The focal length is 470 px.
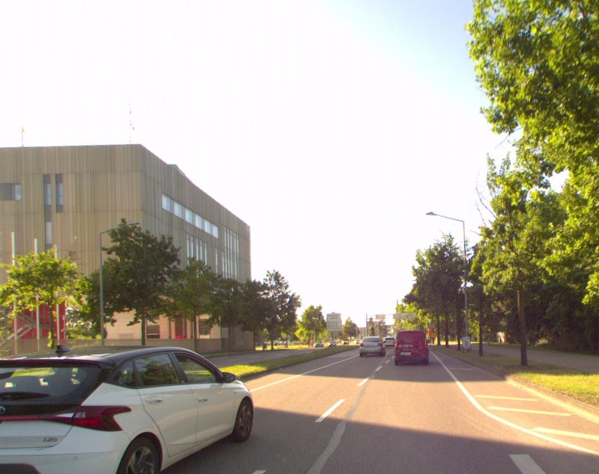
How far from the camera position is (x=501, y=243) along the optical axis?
17.1 m

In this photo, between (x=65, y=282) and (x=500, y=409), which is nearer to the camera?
(x=500, y=409)

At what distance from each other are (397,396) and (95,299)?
105 ft

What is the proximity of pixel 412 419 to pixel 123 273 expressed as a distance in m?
33.6

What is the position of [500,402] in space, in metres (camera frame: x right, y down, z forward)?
(4.34, 3.49, 9.11)

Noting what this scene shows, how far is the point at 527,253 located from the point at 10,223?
58.5 metres

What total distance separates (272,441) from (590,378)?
10.3 meters

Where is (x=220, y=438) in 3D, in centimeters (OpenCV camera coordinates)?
(-101, 258, 615)

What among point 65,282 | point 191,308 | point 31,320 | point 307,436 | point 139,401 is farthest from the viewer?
point 31,320

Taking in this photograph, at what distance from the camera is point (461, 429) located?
668 cm

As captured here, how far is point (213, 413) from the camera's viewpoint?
5.92 m

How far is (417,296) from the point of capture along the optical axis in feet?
187

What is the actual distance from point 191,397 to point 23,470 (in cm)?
218

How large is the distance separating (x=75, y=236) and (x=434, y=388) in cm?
5436

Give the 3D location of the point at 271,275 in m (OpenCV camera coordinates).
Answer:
(-4.03, 6.49, 81.86)

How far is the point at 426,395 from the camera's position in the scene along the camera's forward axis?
35.6 ft

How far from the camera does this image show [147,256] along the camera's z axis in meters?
40.3

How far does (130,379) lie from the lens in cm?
509

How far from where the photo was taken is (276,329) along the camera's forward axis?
264 ft

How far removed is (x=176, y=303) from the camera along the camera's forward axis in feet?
160

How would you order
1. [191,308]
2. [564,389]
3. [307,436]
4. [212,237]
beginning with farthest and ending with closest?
[212,237] → [191,308] → [564,389] → [307,436]

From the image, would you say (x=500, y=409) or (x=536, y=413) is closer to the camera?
(x=536, y=413)
